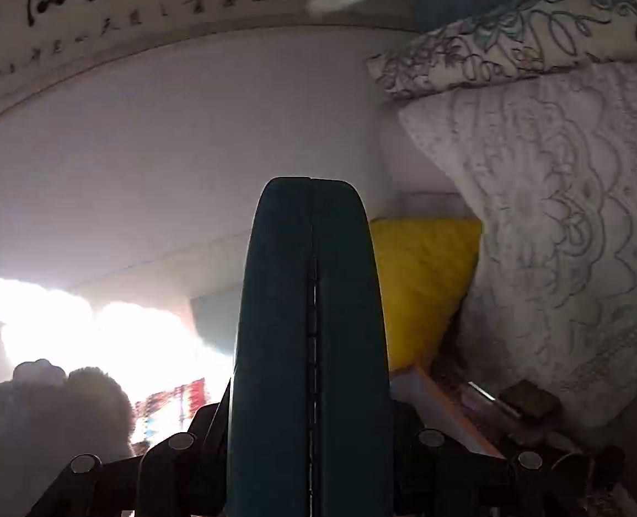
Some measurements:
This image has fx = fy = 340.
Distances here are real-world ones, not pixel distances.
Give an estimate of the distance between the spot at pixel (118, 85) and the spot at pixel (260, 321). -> around 83.7 cm
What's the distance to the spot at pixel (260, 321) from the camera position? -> around 8.2 cm
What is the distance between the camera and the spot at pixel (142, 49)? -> around 63.5 cm
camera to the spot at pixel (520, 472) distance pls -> around 5.8 cm
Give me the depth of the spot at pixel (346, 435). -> around 6.4 cm
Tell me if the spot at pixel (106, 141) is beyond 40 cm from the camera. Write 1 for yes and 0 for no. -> 1
